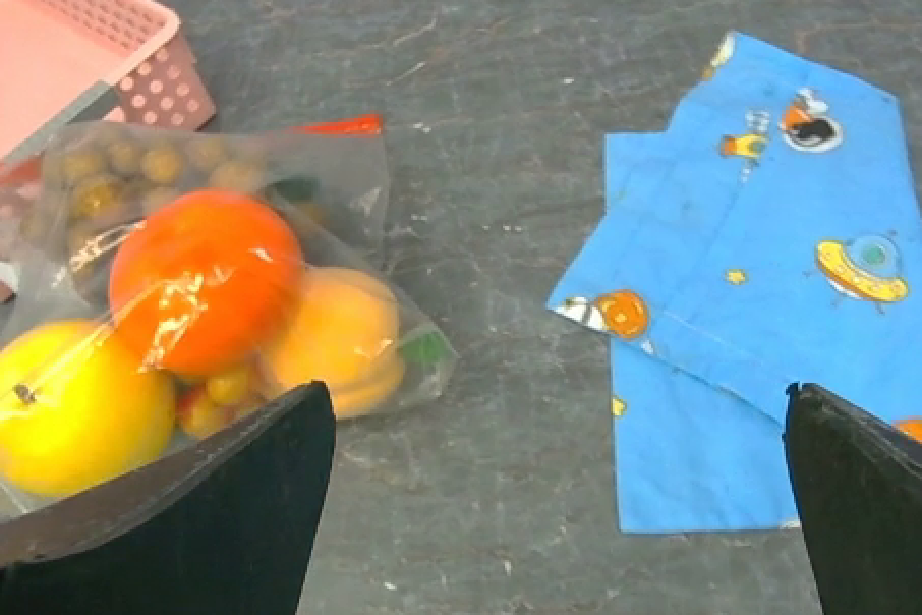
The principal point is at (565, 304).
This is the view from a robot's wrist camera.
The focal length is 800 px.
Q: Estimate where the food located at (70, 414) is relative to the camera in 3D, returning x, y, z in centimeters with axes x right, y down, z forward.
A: (-20.9, 4.7, 33.2)
